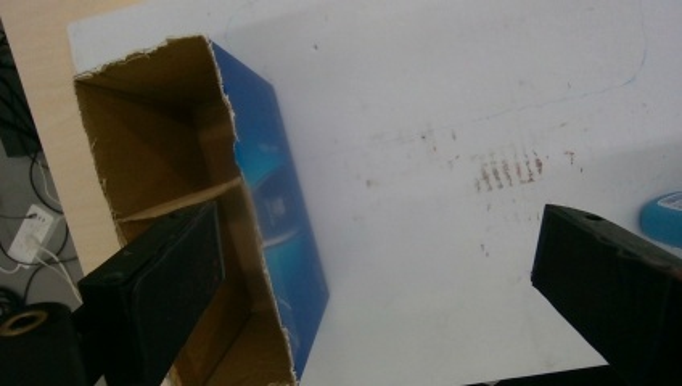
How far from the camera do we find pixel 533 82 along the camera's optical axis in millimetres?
359

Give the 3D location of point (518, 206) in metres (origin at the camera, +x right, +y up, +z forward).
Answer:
(0.194, -0.015, 0.377)

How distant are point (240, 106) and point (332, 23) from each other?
6.96 inches

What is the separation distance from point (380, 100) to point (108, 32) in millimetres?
317

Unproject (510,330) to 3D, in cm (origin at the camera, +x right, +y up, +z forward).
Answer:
(19.6, -15.8, 39.6)

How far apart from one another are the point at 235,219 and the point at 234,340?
12.9cm

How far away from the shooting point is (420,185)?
15.06 inches

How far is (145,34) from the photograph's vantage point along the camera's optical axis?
38.7 cm

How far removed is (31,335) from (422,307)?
394 millimetres

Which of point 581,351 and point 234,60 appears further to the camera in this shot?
point 581,351

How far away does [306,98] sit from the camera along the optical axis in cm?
38.0

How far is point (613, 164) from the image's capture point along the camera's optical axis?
1.192 feet

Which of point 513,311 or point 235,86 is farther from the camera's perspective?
point 513,311

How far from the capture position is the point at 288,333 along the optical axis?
0.25 m

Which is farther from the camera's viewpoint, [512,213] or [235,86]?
[512,213]

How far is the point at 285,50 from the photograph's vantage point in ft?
1.23

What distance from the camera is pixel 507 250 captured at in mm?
384

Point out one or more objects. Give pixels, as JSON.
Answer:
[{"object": "box", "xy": [242, 200]}]
